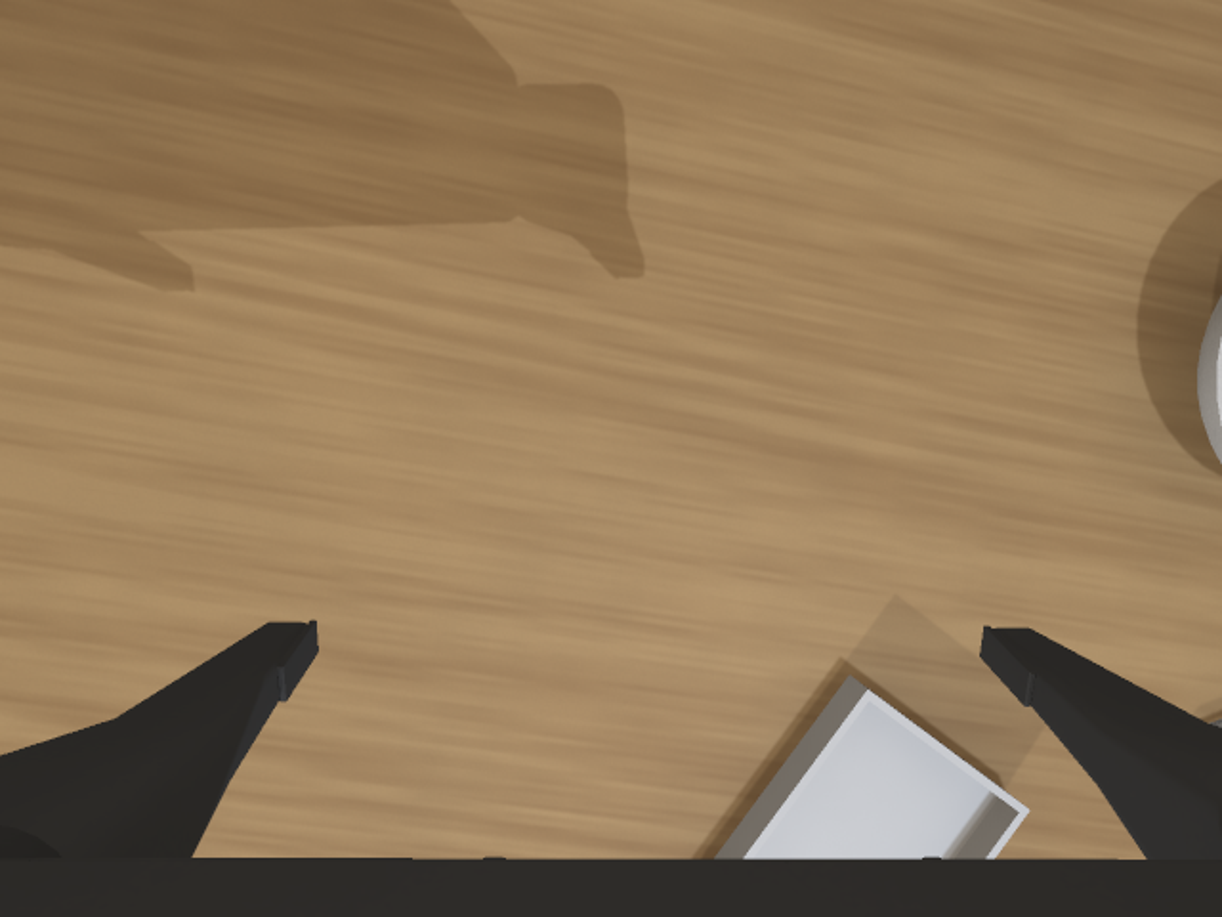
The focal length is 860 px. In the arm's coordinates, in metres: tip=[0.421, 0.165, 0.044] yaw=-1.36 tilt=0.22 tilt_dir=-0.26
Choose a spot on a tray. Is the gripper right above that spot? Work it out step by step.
Tray: pixel (875, 793)
Going straight down, the gripper lands at: (581, 523)
Gap right in the picture: about 0.094 m
Gap up in the picture: about -0.085 m
Picture right, in the arm's axes = (cos(yaw), sin(yaw)) = (cos(-1.36), sin(-1.36)) = (0.209, -0.978)
Picture up, in the arm's axes = (-sin(yaw), cos(yaw)) = (0.978, 0.209)
Move = gap right * picture right + gap up * picture up = 0.094 * (0.209, -0.978) + (-0.085) * (0.978, 0.209) = (-0.063, -0.110) m
Goal = tip + move = (0.421, 0.165) + (-0.063, -0.110) = (0.358, 0.055) m
Length of the move = sqrt((-0.063)^2 + (-0.110)^2) = 0.127 m
Lined up (within 0.02 m)? 0.127 >= 0.02, so no
